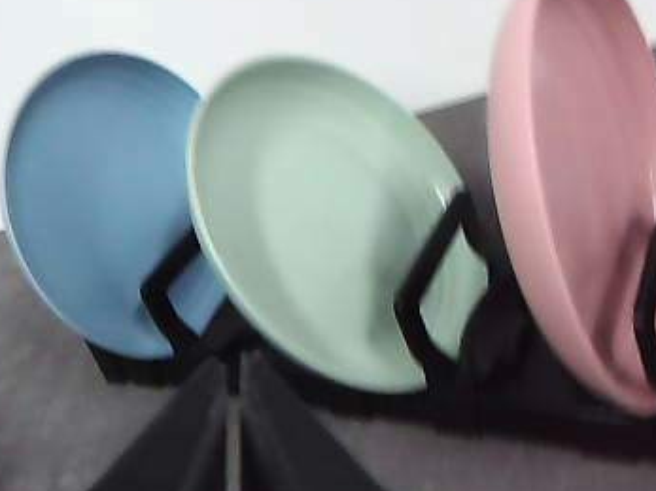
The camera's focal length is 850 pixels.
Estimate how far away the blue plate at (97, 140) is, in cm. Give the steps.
Physical span ≈ 18.6 cm
Edges: (87, 339), (106, 53)
Span in pixels = sqrt((106 - 87)^2 + (339 - 53)^2) = 287 px
Distance from the camera = focal length * physical span / span in pixels = 850 * 18.6 / 287 = 55.1 cm
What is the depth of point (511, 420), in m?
0.412
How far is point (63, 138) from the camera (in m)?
0.547
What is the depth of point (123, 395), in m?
0.560
